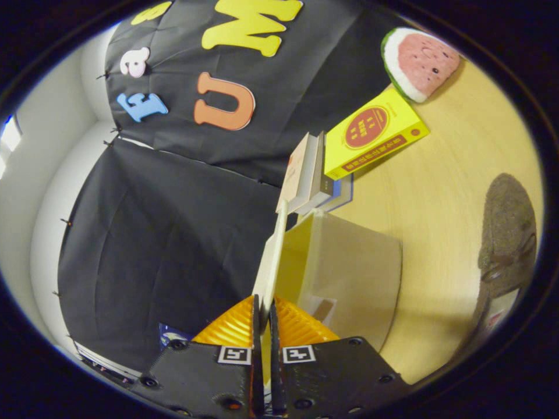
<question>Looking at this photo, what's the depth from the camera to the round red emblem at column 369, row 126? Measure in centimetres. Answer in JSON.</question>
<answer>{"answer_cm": 35.1}</answer>
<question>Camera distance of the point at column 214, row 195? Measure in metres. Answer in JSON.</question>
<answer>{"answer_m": 1.054}</answer>
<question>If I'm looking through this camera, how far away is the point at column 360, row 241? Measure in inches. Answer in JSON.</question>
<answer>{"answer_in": 7.8}</answer>
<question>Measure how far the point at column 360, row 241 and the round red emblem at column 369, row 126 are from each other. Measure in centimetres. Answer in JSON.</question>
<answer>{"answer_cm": 32.1}</answer>
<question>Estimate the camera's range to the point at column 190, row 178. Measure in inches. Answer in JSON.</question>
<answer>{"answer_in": 40.9}</answer>
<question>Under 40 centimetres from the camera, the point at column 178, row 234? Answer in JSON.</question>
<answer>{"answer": false}</answer>
